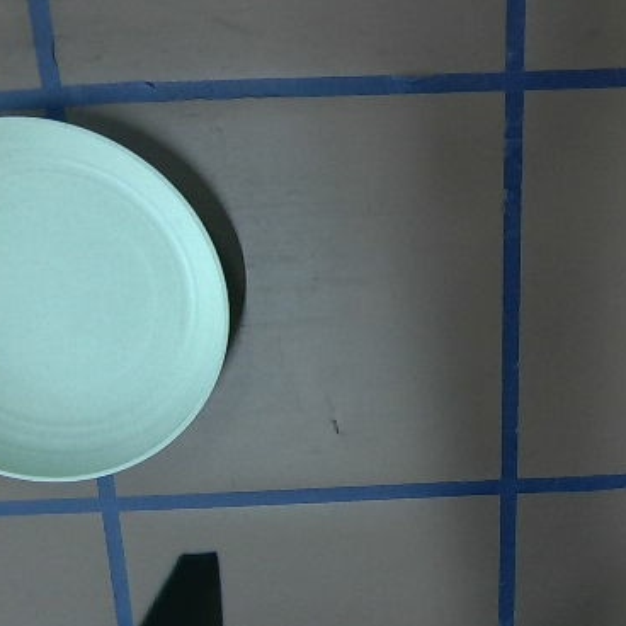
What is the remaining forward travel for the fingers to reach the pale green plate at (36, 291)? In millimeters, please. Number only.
274
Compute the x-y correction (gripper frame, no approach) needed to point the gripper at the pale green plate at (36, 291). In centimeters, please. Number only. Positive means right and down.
[-20.8, -2.6]
